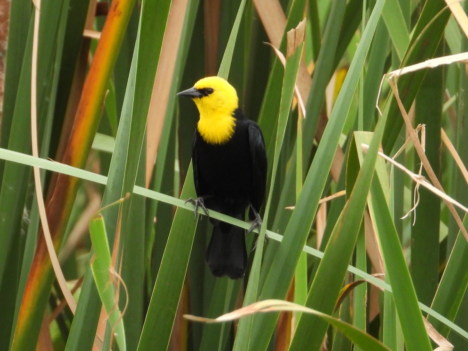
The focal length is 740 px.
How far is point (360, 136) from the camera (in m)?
0.368
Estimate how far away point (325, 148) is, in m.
0.363
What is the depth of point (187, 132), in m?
0.500
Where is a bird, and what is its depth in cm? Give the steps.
Pixel: (226, 171)
Endpoints: (217, 76), (234, 278)
Size in pixels = √((234 − 217)² + (278 − 76)²) = 203 px
Actual size ≈ 15.8 cm
Distance from the camera = focal length × actual size / size in pixels = 740 × 15.8 / 203 = 57.6 cm
